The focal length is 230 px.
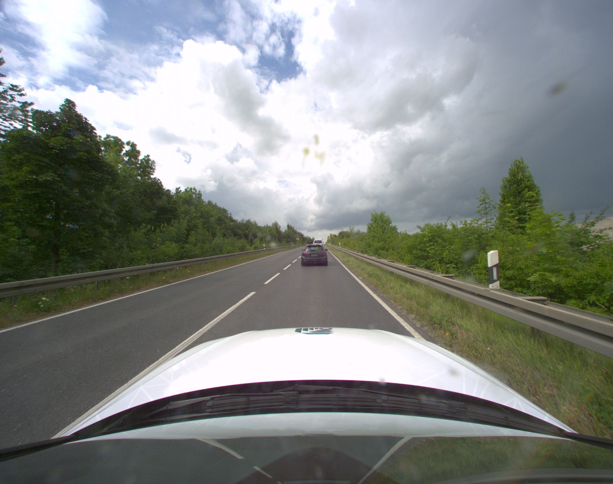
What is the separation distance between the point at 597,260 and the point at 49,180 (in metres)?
14.2

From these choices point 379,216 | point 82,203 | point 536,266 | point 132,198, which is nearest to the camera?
point 536,266

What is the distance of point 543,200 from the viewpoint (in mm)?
10296

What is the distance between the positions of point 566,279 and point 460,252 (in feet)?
9.51

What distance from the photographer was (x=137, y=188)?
1664 cm

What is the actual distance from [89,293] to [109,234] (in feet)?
12.1

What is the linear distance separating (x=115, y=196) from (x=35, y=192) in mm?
9160

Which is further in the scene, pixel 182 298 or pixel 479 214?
pixel 479 214

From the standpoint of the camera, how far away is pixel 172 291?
7.56 meters

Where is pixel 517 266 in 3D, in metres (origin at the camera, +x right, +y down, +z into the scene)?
(4.75, 0.59, 5.26)

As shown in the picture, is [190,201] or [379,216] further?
[190,201]

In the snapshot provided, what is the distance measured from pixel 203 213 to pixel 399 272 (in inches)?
1217

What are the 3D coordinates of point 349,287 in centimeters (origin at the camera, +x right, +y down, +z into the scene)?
(128, 154, 761)

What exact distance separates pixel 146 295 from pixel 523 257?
1074 centimetres

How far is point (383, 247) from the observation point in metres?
17.7

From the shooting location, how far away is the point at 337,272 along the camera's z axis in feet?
38.6

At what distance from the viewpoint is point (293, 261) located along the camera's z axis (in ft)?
59.4

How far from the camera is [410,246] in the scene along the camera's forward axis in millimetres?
10390

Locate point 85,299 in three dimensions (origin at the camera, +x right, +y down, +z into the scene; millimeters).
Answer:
(-6113, 1577, 6218)

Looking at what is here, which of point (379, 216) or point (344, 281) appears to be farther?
point (379, 216)

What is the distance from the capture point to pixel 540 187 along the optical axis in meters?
10.5

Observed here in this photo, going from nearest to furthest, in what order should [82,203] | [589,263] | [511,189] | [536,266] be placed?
[589,263], [536,266], [82,203], [511,189]

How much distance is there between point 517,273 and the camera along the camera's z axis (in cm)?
552
